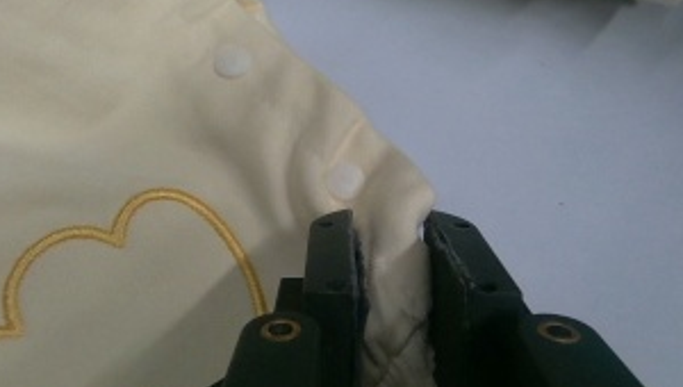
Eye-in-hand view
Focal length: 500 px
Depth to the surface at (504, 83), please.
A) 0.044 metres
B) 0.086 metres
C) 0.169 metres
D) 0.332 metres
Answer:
C
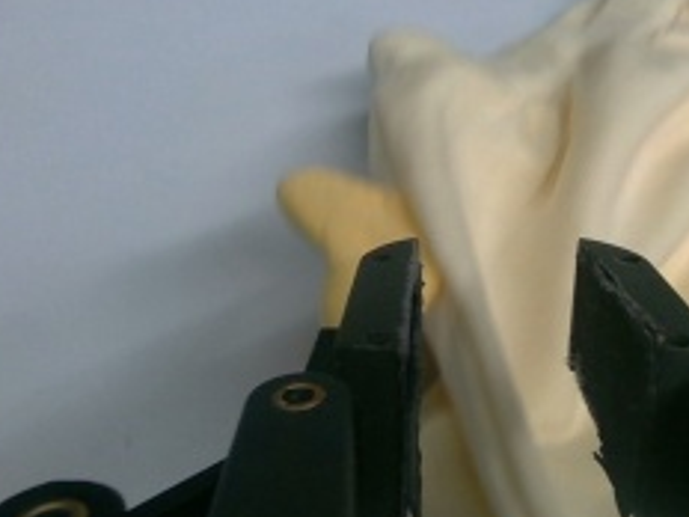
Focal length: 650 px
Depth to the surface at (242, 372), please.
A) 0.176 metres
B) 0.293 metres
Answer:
A
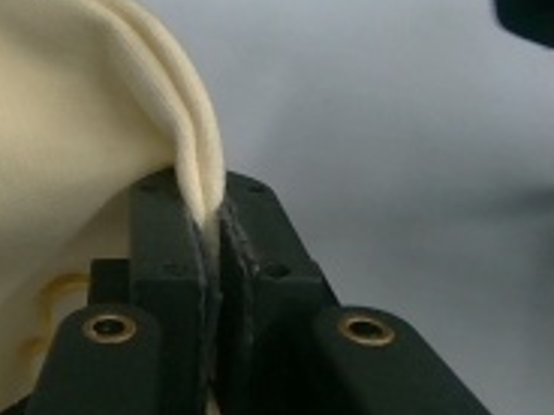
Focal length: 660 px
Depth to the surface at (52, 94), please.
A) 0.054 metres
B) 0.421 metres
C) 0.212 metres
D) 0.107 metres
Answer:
D
